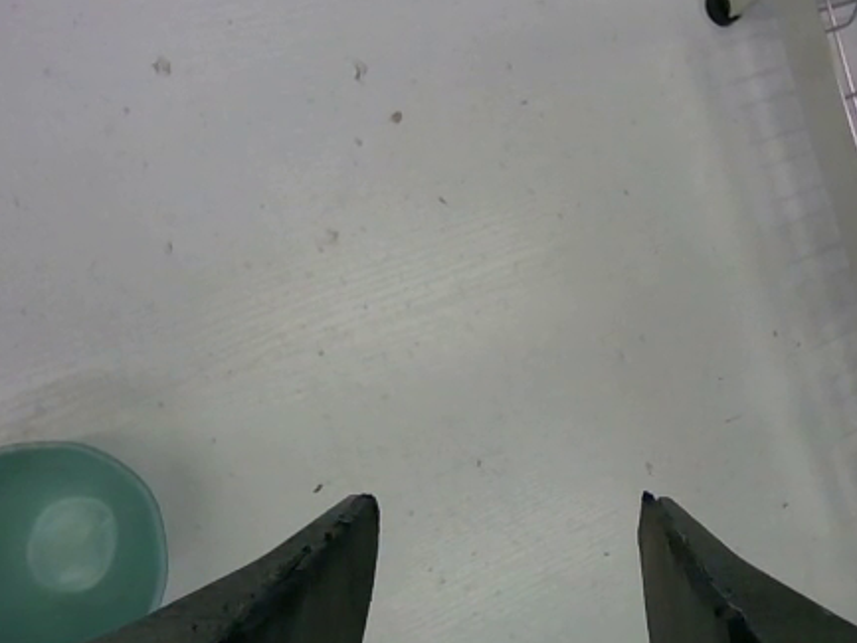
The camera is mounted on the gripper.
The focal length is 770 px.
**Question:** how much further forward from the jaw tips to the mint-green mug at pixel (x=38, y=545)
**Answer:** roughly 4.0 in

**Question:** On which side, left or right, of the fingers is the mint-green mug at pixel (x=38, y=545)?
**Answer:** left

